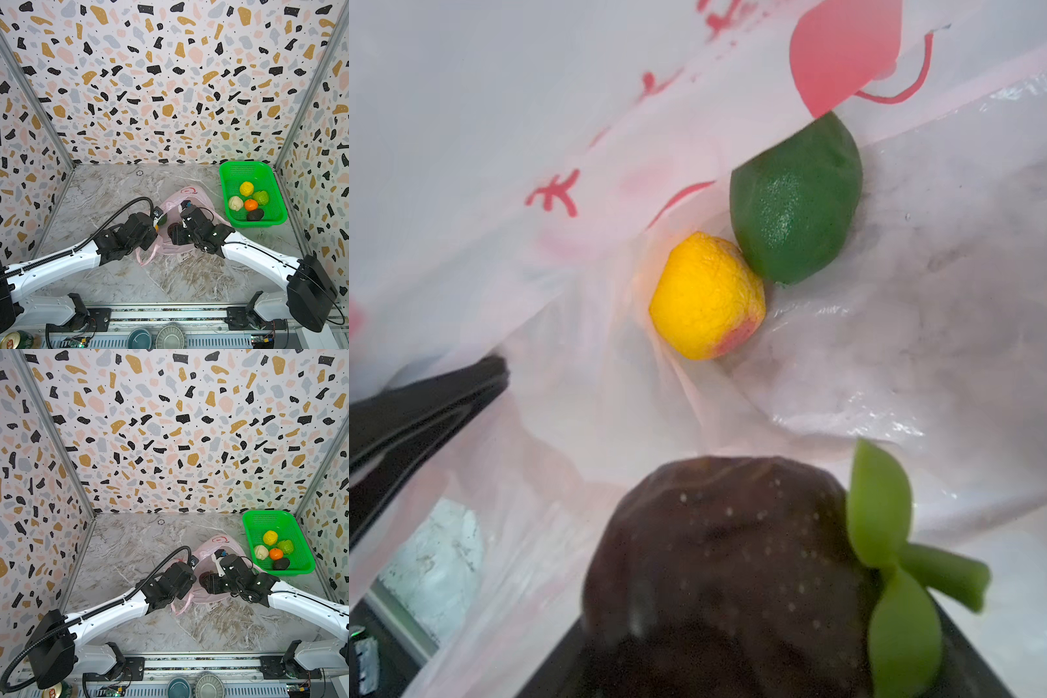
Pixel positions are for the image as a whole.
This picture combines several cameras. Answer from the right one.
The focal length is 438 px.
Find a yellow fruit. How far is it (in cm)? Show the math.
Position in the image: (707, 296)
Edge pixels: (669, 255), (739, 344)
Apparent span = √((739 - 669)² + (344 - 255)²) = 113 px
Real span ≈ 5.6 cm
Depth = focal length × real span / apparent span = 438 × 5.6 / 113 = 21.7 cm
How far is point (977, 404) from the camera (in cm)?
20.4
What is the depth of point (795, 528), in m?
0.071
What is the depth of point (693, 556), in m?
0.067
